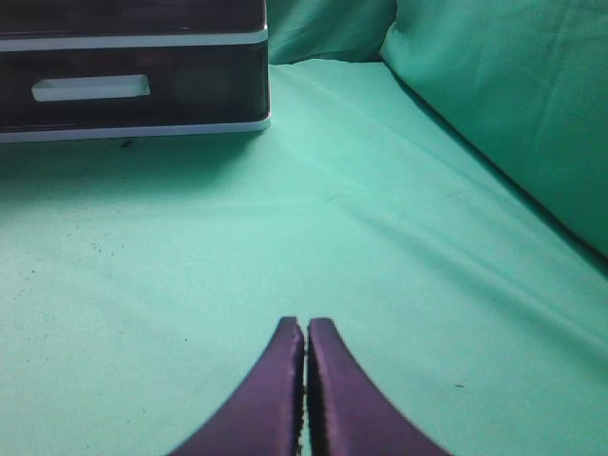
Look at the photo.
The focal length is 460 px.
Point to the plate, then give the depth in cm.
Not in this picture.
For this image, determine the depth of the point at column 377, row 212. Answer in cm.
37.5
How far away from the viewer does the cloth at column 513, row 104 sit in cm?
37.0
